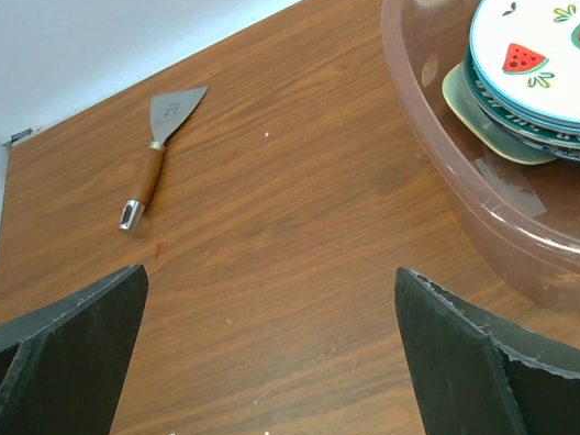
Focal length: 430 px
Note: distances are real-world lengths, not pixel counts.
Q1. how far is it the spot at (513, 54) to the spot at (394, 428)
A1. 31.7 cm.

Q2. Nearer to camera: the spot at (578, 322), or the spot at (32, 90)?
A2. The spot at (578, 322).

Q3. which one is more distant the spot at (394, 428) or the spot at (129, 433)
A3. The spot at (129, 433).

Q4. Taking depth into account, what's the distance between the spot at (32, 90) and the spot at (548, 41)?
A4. 66.7 cm.

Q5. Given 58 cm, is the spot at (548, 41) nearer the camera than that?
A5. Yes.

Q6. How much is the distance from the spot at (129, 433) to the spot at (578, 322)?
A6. 38.3 cm.

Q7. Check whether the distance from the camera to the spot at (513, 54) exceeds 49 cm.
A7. No.

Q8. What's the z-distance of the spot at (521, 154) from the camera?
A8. 35.0 cm.

